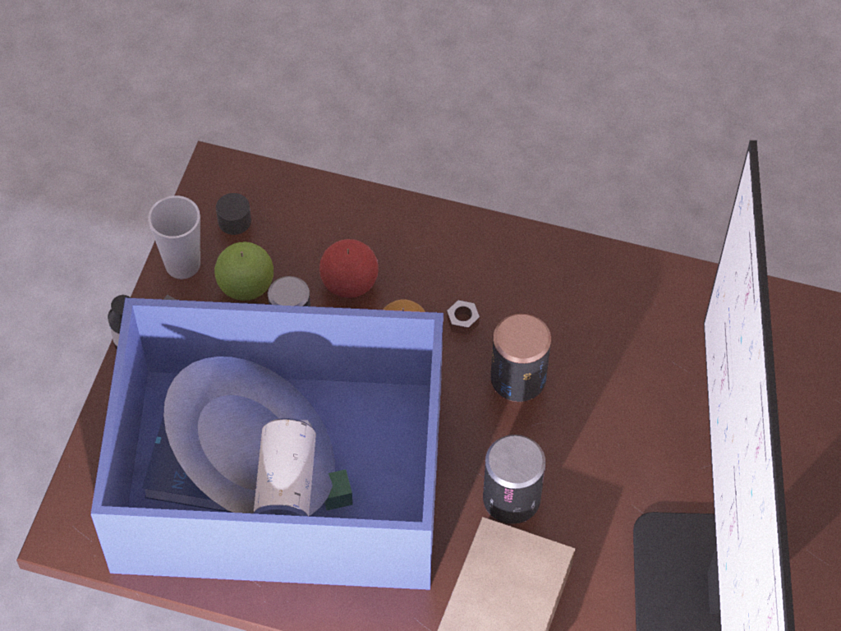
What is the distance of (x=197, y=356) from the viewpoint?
2.48m

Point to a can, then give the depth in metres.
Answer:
(285, 468), 2.270 metres

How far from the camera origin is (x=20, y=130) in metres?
3.54

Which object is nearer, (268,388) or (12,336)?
(268,388)

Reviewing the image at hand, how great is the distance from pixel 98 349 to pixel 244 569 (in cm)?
103.8

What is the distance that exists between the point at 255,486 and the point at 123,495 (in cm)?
17.5

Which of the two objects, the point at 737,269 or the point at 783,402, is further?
the point at 783,402

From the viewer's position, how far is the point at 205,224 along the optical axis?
2.65 metres

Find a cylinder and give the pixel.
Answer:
[233, 214]

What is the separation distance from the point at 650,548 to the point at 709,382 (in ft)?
0.74

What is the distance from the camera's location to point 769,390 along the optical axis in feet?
6.25

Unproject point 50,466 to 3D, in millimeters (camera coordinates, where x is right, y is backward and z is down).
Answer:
(-618, -3168, 252)

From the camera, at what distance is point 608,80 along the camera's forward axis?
360.5 centimetres

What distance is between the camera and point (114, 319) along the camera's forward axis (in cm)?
247.6

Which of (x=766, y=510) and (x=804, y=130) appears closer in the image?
(x=766, y=510)

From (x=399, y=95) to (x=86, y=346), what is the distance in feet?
2.53

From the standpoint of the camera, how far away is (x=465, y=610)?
2.29 meters

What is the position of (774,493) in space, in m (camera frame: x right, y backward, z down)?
(0.346, -1.853, 0.174)

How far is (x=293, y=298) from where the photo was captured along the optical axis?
7.963ft
